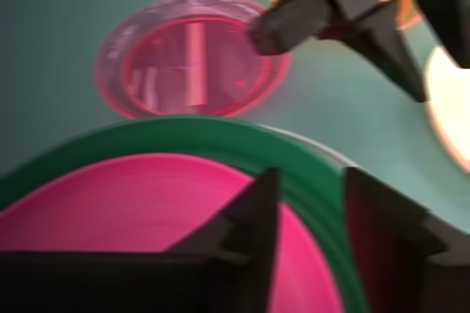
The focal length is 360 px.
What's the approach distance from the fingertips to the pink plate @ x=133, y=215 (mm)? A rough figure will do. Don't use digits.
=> sixty-three millimetres
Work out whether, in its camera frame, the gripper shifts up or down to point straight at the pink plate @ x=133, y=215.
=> down
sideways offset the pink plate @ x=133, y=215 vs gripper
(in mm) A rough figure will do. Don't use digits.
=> left: eighty-seven millimetres
